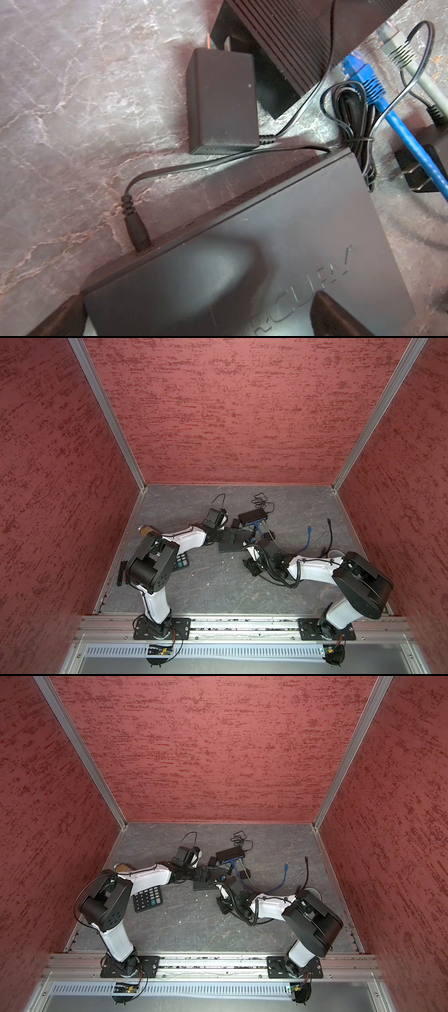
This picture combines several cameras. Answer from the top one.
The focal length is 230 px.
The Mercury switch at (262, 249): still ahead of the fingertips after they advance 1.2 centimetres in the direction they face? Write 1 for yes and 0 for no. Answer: 1
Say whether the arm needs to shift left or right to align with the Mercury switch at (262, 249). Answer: right
